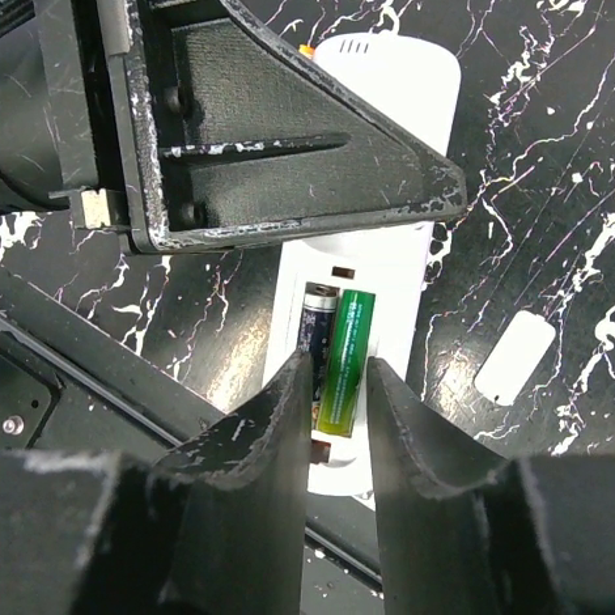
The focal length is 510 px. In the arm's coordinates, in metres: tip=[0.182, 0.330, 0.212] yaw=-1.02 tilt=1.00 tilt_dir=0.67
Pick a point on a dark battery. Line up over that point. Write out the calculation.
Dark battery: pixel (317, 321)
Where the gripper would land: (336, 373)
Error right in the picture ≈ -0.004 m
Error up in the picture ≈ 0.016 m
Picture right, in the arm's axes = (cos(yaw), sin(yaw)) = (cos(-1.02), sin(-1.02)) = (0.523, -0.852)
Picture up, in the arm's axes = (-sin(yaw), cos(yaw)) = (0.852, 0.523)
Move = error right × picture right + error up × picture up = -0.004 × (0.523, -0.852) + 0.016 × (0.852, 0.523) = (0.012, 0.012) m
Goal = tip + move = (0.182, 0.330) + (0.012, 0.012) = (0.194, 0.342) m
Distance to move = √(0.012² + 0.012²) = 0.017 m
Already lined up (within 0.02 m)? 0.017 < 0.02, so yes
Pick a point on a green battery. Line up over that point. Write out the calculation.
Green battery: pixel (348, 355)
Where the gripper would land: (336, 373)
Error right in the picture ≈ 0.005 m
Error up in the picture ≈ 0.005 m
Picture right, in the arm's axes = (cos(yaw), sin(yaw)) = (cos(-1.02), sin(-1.02)) = (0.523, -0.852)
Picture up, in the arm's axes = (-sin(yaw), cos(yaw)) = (0.852, 0.523)
Move = error right × picture right + error up × picture up = 0.005 × (0.523, -0.852) + 0.005 × (0.852, 0.523) = (0.007, -0.002) m
Goal = tip + move = (0.182, 0.330) + (0.007, -0.002) = (0.189, 0.328) m
Distance to move = √(0.007² + (-0.002)²) = 0.007 m
Already lined up (within 0.02 m)? 0.007 < 0.02, so yes
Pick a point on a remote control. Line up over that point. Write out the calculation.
Remote control: pixel (389, 85)
Where the gripper would land: (336, 373)
Error right in the picture ≈ 0.019 m
Error up in the picture ≈ 0.080 m
Picture right, in the arm's axes = (cos(yaw), sin(yaw)) = (cos(-1.02), sin(-1.02)) = (0.523, -0.852)
Picture up, in the arm's axes = (-sin(yaw), cos(yaw)) = (0.852, 0.523)
Move = error right × picture right + error up × picture up = 0.019 × (0.523, -0.852) + 0.080 × (0.852, 0.523) = (0.078, 0.026) m
Goal = tip + move = (0.182, 0.330) + (0.078, 0.026) = (0.260, 0.356) m
Distance to move = √(0.078² + 0.026²) = 0.082 m
Already lined up (within 0.02 m)? 0.082 ≥ 0.02, so no
